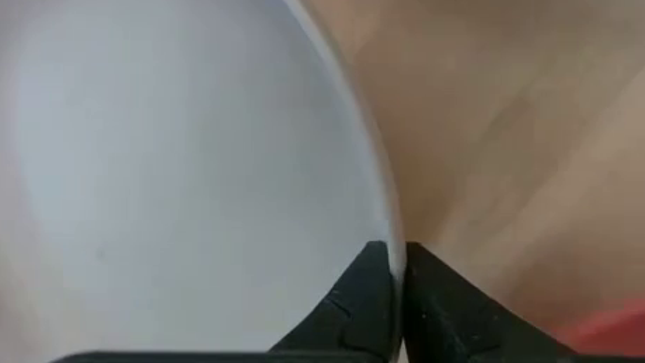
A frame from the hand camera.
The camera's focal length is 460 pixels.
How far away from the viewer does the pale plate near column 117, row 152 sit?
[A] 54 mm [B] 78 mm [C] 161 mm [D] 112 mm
C
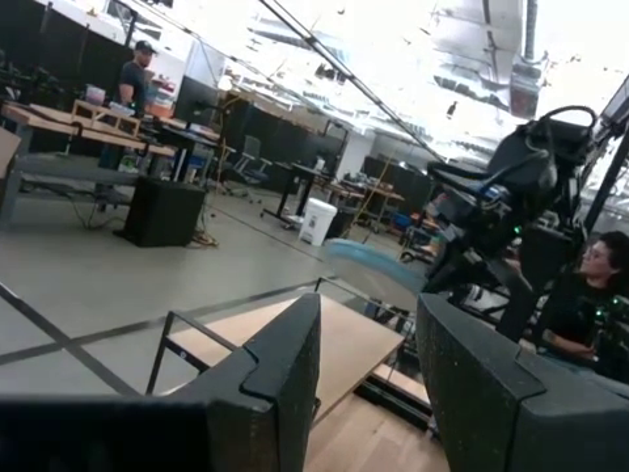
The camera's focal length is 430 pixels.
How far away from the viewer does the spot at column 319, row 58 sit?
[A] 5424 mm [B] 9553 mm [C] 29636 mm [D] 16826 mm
A
